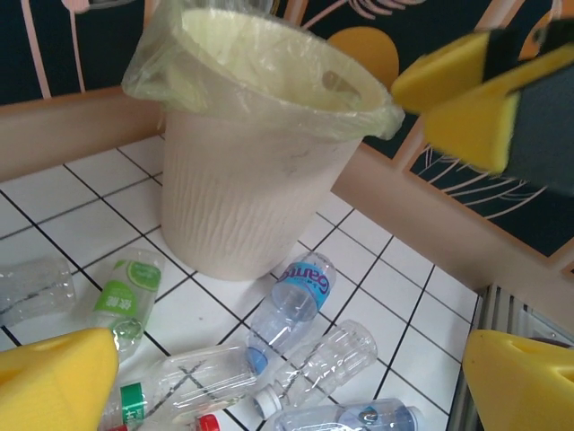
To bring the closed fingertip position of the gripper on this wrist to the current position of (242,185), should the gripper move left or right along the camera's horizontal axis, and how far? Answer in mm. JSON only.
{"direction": "left", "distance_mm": 49}

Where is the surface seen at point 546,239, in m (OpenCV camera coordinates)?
(0.491, 0.041, 0.660)

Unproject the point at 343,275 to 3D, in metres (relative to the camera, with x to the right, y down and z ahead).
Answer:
(0.100, 0.100, 0.615)

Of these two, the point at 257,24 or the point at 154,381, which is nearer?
the point at 154,381

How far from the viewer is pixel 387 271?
2.171ft

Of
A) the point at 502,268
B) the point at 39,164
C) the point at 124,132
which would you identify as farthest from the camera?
the point at 502,268

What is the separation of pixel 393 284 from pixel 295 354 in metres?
0.253

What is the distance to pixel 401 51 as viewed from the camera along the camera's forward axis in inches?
25.91

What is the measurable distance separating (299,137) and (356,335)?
297mm

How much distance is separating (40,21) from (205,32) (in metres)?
0.208

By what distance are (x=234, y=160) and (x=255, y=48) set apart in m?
0.240

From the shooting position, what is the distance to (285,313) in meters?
0.456

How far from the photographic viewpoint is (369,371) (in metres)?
0.495

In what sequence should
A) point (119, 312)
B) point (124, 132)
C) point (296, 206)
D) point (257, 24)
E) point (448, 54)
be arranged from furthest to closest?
point (124, 132) > point (257, 24) > point (296, 206) > point (119, 312) > point (448, 54)

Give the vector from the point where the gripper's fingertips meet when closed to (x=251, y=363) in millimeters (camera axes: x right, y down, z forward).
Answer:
(-40, 133, 314)

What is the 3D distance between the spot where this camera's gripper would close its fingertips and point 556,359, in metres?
0.059

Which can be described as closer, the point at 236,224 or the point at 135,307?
the point at 135,307

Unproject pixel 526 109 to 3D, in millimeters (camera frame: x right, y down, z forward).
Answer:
(94, -42, 138)

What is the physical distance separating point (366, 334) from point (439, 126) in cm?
39.0

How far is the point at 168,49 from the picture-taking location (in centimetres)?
33.9

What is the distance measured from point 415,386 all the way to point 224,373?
0.904ft

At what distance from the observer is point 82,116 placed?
576mm

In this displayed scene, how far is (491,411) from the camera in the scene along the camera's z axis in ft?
0.272

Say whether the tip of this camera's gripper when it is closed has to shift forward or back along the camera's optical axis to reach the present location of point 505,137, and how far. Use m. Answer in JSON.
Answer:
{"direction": "forward", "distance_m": 0.051}

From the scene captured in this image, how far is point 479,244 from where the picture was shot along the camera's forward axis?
730 millimetres

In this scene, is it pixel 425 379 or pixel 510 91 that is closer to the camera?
pixel 510 91

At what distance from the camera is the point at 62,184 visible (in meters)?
0.552
